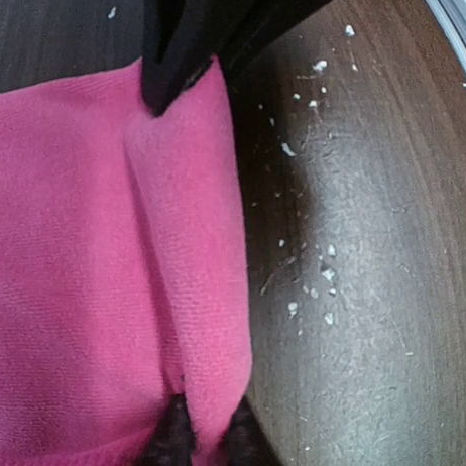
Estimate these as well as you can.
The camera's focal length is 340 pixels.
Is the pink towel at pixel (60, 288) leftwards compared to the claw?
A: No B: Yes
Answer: B: Yes
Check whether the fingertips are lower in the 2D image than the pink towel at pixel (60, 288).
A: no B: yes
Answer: B: yes
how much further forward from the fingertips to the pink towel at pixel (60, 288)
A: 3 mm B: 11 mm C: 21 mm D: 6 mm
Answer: C: 21 mm
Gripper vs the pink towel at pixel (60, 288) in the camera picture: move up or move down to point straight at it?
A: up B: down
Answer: A: up
